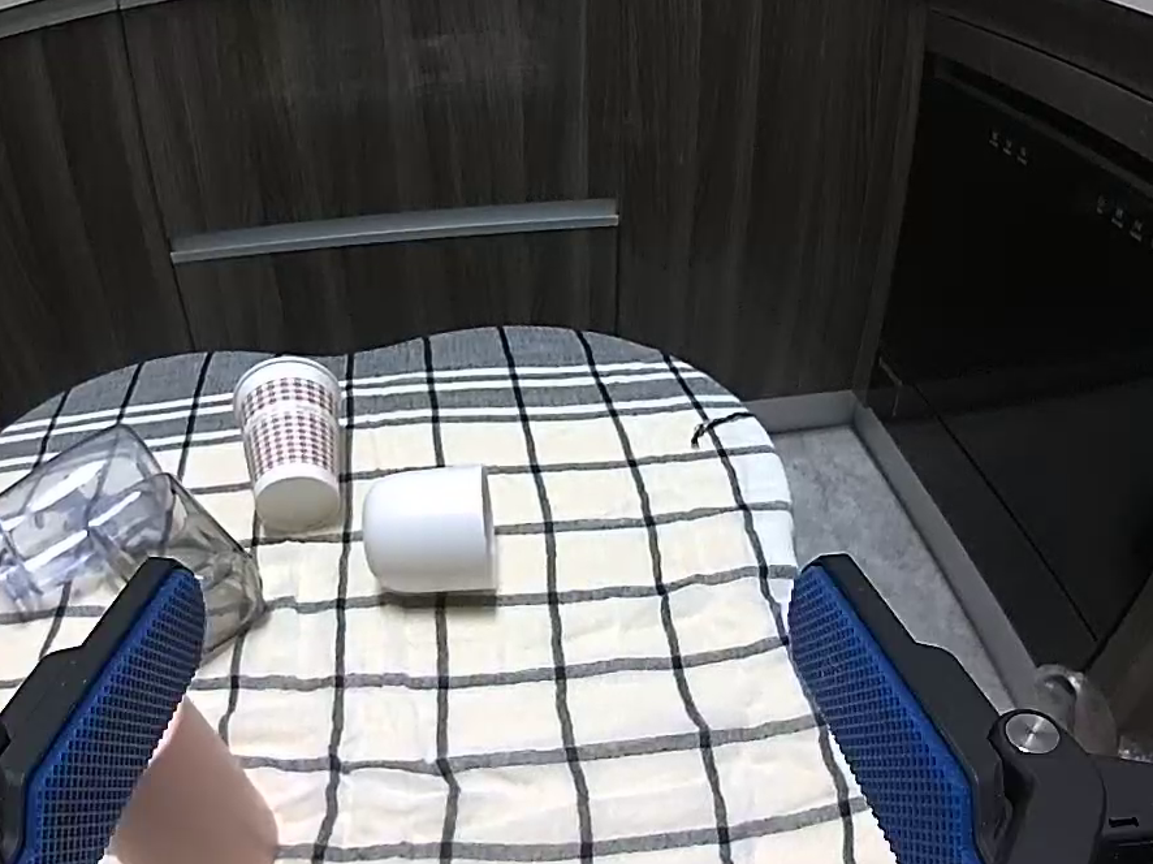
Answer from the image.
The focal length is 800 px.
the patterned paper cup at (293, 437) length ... 116 mm
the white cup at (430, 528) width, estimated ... 69 mm
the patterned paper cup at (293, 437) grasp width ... 60 mm
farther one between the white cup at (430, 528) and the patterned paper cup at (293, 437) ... The patterned paper cup
